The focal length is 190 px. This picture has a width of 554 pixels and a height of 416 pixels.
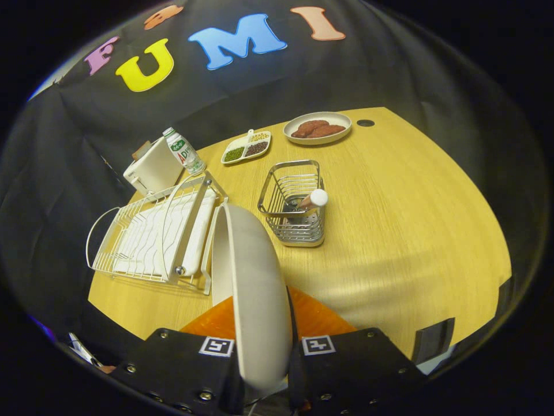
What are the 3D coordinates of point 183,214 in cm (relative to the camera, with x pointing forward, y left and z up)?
(41.9, 22.5, -1.5)

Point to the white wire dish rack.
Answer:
(152, 236)

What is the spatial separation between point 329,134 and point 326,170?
14.5 cm

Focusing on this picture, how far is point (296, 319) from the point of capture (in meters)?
0.087

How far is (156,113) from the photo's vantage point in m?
0.606

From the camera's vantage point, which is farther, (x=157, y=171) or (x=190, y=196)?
(x=157, y=171)

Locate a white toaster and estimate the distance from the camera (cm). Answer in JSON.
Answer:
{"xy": [153, 170], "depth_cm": 46.8}

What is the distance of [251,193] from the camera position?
1.323 feet

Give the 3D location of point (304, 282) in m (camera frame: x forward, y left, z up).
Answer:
(0.240, -0.039, -0.117)

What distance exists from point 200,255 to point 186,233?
0.073 meters

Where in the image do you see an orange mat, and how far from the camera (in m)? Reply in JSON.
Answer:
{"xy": [321, 317], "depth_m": 0.087}

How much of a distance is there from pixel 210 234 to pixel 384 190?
325mm

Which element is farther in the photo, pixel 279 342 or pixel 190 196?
pixel 190 196

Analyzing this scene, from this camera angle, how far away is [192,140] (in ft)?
2.473

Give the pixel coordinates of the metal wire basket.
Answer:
(294,204)

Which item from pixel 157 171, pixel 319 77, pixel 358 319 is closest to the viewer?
pixel 358 319

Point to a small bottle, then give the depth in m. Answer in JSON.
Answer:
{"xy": [184, 151], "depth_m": 0.485}

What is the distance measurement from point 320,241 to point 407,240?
0.135 meters

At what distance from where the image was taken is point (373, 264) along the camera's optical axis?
224mm

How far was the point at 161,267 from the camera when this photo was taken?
0.634 ft

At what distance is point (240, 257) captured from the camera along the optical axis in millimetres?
94

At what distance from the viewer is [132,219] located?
51.0 centimetres

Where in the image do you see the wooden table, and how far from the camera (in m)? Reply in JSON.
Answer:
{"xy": [405, 231], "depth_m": 0.234}
